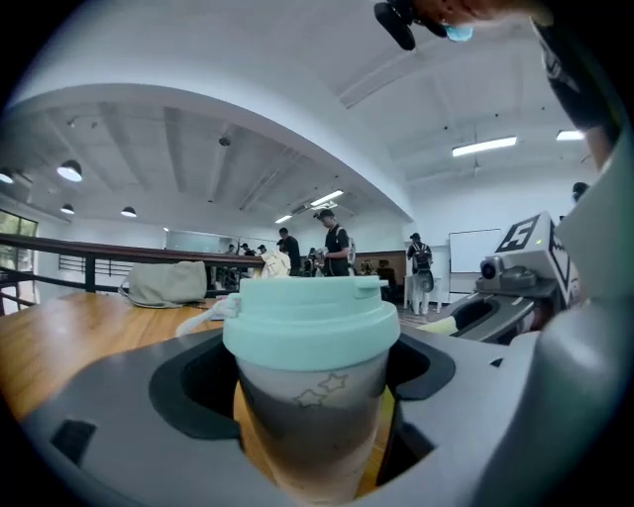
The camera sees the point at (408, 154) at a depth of 250.8 cm.
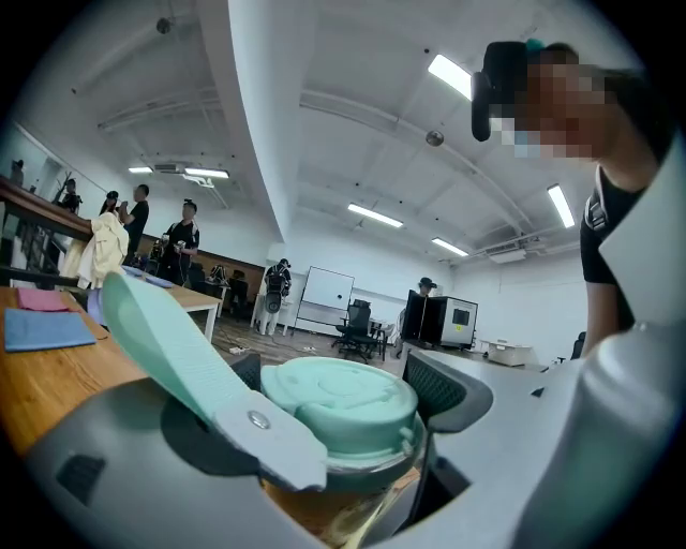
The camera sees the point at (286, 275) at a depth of 299.8 cm.
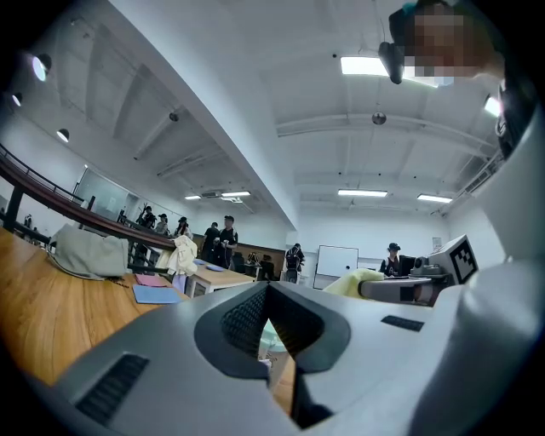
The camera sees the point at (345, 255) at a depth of 338.8 cm.
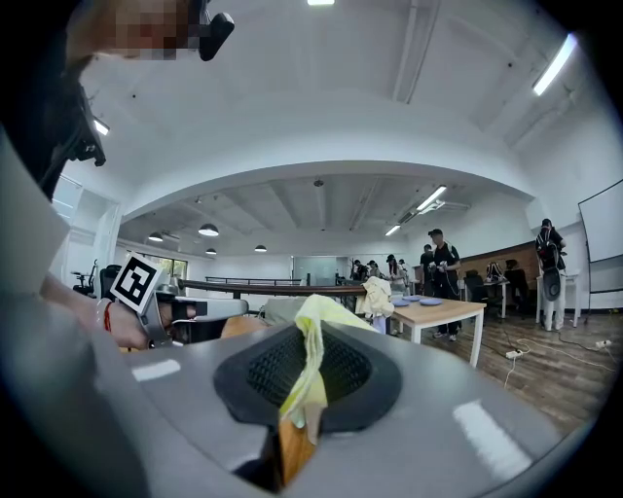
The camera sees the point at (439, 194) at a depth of 255.3 cm.
